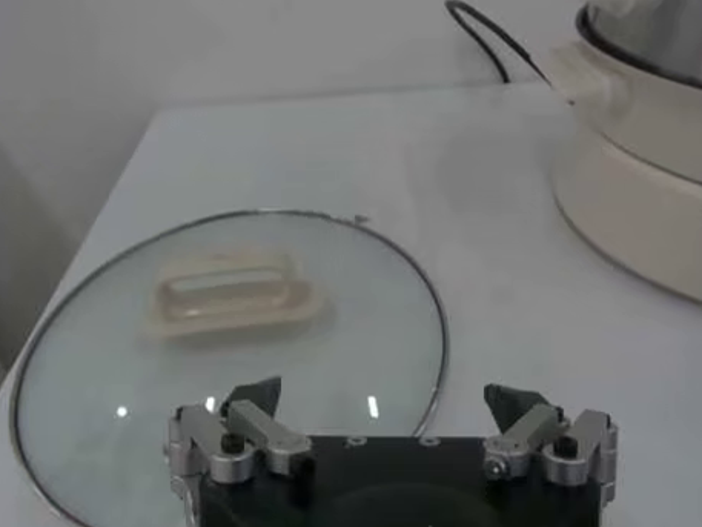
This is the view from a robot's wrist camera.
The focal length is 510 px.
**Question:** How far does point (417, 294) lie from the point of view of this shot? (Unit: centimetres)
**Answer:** 36.3 centimetres.

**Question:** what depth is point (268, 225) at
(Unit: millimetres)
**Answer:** 435 millimetres.

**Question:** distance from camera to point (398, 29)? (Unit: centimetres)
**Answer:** 61.0 centimetres.

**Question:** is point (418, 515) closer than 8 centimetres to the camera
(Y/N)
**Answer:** N.

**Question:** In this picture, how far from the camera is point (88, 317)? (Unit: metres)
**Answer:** 0.364 metres.

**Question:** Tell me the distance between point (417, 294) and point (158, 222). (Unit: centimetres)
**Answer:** 24.7 centimetres.

